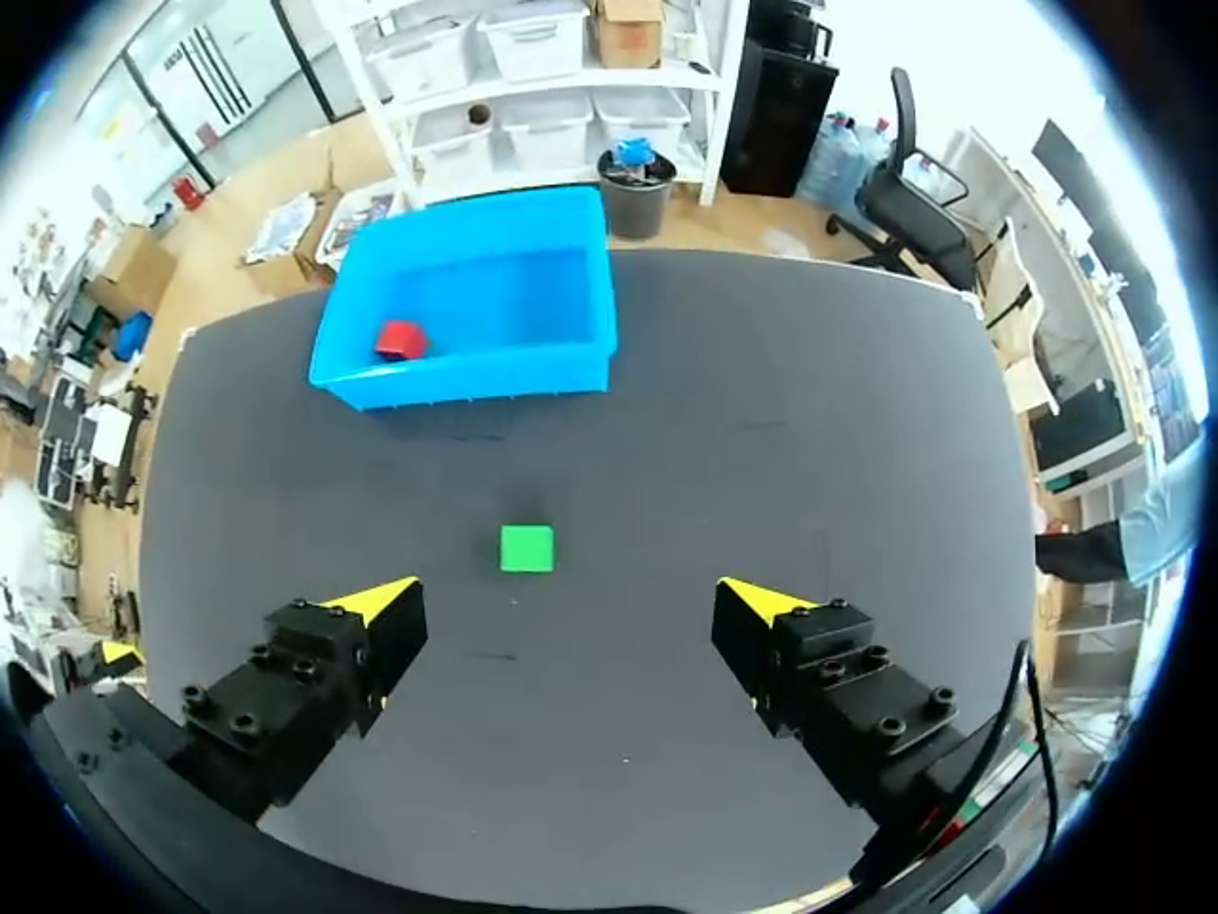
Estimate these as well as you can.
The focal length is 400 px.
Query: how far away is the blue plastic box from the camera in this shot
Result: Around 26.5 cm
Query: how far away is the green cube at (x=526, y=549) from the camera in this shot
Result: Around 24.3 cm
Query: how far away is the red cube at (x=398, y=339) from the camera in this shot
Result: Around 29.3 cm
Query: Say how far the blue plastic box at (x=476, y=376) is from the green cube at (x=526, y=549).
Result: Around 12.0 cm
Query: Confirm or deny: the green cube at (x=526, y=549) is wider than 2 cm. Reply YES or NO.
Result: YES
